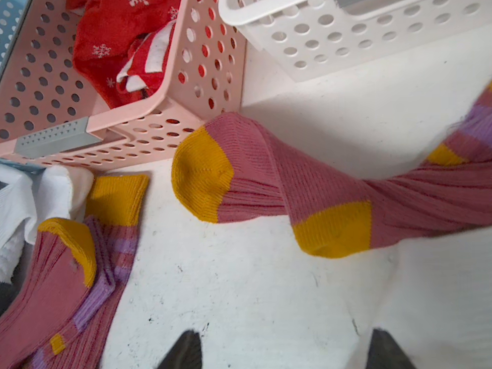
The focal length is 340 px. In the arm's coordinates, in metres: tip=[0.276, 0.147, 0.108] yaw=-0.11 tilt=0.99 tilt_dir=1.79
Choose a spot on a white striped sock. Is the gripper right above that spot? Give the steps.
White striped sock: at (491, 305)
Going straight down, the gripper lands at: (368, 339)
Offset right in the image ≈ 0.059 m
Offset up in the image ≈ 0.015 m
Image right, in the arm's axes = (cos(yaw), sin(yaw)) = (cos(-0.11), sin(-0.11)) = (0.994, -0.110)
Image up, in the arm's axes = (-sin(yaw), cos(yaw)) = (0.110, 0.994)
Move = offset right × image right + offset up × image up = 0.059 × (0.994, -0.110) + 0.015 × (0.110, 0.994) = (0.060, 0.008) m
Target = tip + move = (0.276, 0.147) + (0.060, 0.008) = (0.336, 0.155) m
Length of the move = √(0.060² + 0.008²) = 0.061 m
Lined up (within 0.02 m)? 0.061 ≥ 0.02, so no
